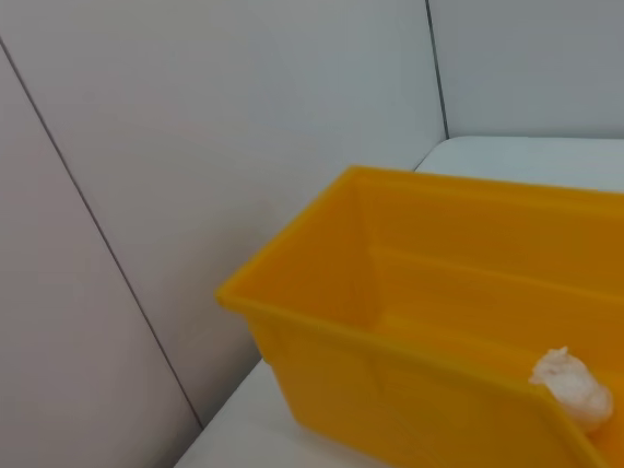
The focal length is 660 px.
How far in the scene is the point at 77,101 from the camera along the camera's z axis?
0.362 metres

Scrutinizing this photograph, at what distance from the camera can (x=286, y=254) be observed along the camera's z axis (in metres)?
0.388

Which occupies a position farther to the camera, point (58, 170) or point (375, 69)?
point (375, 69)

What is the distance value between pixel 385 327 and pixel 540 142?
27.8cm

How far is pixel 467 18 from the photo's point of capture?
0.619 meters

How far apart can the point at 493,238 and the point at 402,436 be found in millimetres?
125

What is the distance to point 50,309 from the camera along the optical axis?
1.206ft

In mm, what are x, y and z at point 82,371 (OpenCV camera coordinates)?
(-134, 80, 390)

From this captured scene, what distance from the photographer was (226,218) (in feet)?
1.521

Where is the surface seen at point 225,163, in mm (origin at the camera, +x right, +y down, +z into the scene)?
(-59, -48, 455)

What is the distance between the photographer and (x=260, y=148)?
1.575 feet

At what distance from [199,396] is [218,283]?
0.080m

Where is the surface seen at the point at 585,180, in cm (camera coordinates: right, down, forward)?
(22.8, -4.4, 56.2)

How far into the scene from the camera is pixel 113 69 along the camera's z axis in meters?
0.376

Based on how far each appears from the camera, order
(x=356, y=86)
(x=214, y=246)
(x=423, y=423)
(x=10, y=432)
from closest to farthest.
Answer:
(x=423, y=423) → (x=10, y=432) → (x=214, y=246) → (x=356, y=86)

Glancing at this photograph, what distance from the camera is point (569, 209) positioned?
0.348m

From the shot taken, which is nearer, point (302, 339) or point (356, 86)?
point (302, 339)

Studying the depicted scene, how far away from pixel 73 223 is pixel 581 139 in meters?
0.461

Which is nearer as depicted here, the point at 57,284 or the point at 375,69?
the point at 57,284

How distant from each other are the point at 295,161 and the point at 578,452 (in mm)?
314

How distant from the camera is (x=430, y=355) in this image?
0.280 meters

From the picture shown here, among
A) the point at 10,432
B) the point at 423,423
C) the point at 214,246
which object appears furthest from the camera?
the point at 214,246

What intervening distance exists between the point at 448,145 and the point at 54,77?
1.406 feet
